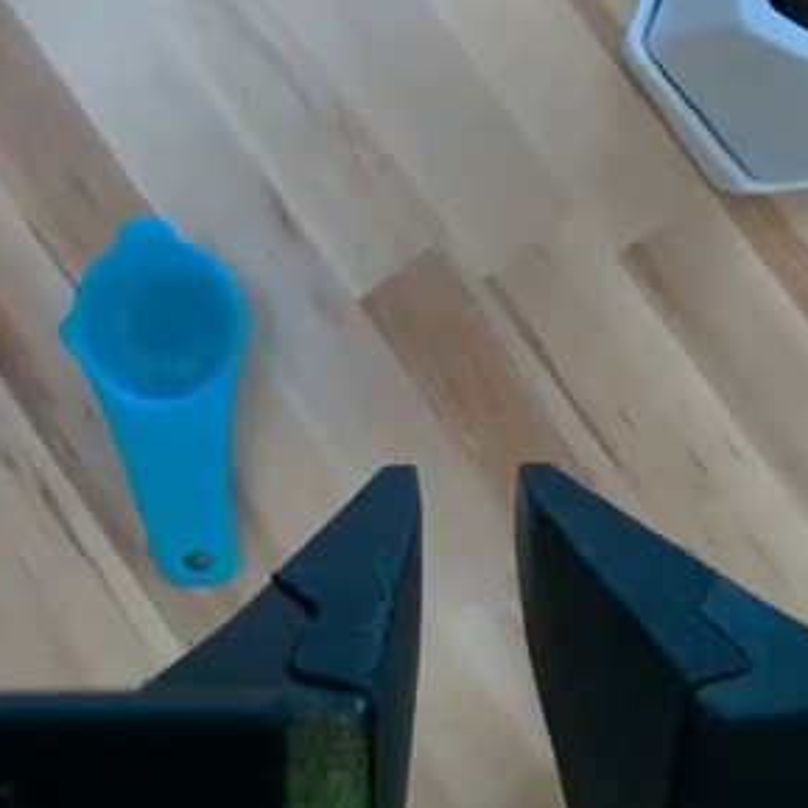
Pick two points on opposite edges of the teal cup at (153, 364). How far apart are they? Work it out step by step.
Real size ≈ 13.0 cm
Edges: (153, 216), (153, 563)
Size in the image = 563 − 216 = 347 px
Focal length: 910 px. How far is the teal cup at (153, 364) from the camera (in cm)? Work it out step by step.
Depth = focal length × real size ÷ size in the image = 910 × 13.0 ÷ 347 = 34.1 cm
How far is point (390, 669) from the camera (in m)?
0.066
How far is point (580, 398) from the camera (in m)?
0.343
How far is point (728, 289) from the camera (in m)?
0.341
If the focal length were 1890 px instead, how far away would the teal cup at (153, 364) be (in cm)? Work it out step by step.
Depth = focal length × real size ÷ size in the image = 1890 × 13.0 ÷ 347 = 70.8 cm
